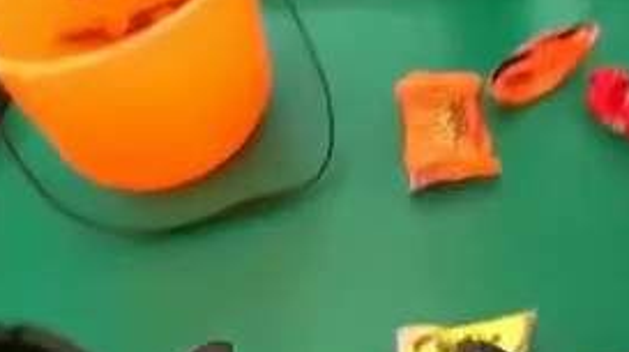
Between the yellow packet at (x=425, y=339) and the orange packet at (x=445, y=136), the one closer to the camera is the yellow packet.
